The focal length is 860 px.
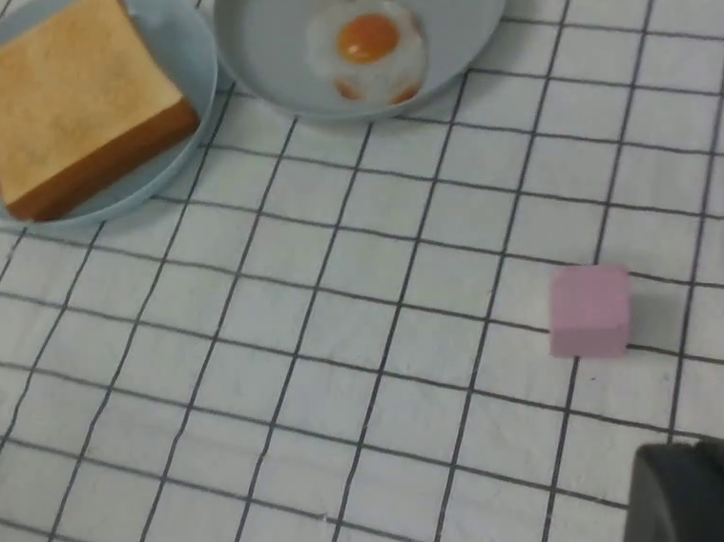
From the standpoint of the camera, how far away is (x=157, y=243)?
0.51 metres

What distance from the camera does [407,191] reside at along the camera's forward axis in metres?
0.50

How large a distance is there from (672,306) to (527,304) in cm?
7.0

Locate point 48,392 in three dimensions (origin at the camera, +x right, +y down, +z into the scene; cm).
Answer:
(-17.5, 6.8, 47.8)

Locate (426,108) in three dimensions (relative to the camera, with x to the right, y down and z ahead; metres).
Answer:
(0.039, -0.098, 0.522)

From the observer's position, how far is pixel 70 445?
462mm

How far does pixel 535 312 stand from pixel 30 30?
1.174ft

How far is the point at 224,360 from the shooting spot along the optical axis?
47.0cm

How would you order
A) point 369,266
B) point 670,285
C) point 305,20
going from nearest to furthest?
point 670,285 → point 369,266 → point 305,20

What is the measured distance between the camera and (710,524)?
0.09 meters

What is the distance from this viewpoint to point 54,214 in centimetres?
52.4

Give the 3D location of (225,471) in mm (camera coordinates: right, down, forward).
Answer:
(-70, 104, 440)

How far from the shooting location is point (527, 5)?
0.55 metres

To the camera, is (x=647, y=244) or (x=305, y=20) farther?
(x=305, y=20)

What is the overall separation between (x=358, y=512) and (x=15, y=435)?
7.74 inches

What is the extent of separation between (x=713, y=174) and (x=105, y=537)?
370 mm

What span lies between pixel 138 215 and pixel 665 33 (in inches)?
12.98

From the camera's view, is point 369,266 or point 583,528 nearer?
point 583,528

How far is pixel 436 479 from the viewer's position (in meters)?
0.42

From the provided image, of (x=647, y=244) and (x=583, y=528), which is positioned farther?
(x=647, y=244)

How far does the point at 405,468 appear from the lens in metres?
0.42

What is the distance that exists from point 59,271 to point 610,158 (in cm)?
32.5

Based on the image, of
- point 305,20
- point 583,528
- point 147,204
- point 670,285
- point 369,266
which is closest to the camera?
point 583,528
